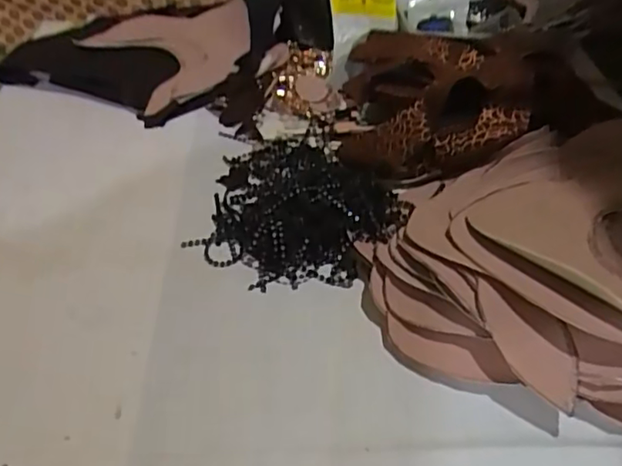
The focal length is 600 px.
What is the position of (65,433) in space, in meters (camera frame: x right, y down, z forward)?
(-0.153, 0.125, 0.376)

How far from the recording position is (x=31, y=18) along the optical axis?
0.915 m

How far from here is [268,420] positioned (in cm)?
39.3

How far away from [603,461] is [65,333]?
0.363 metres

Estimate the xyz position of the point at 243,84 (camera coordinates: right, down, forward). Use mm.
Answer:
(-73, -163, 655)

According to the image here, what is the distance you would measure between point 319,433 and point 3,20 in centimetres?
86.2

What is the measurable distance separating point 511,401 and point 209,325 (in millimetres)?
213

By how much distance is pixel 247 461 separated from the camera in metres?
0.370

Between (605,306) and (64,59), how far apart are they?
1.935 feet

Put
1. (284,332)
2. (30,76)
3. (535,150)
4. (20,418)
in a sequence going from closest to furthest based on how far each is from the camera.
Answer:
(20,418)
(284,332)
(535,150)
(30,76)

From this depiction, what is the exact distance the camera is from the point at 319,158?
57.1cm

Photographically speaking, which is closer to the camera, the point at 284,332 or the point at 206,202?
the point at 284,332

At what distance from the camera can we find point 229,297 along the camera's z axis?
462 mm

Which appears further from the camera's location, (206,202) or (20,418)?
(206,202)

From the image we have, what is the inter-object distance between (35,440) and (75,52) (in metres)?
0.448

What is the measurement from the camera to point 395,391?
0.403 metres

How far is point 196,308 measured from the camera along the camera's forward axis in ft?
1.495

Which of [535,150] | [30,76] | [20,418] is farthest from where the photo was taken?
[30,76]

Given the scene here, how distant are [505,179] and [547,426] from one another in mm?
188

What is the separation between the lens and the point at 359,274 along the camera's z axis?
47.4 cm

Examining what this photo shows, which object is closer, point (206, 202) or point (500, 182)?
point (500, 182)

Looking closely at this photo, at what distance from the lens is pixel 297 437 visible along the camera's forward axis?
1.254 ft

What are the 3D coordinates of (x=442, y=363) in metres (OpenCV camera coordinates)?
(0.088, 0.087, 0.408)
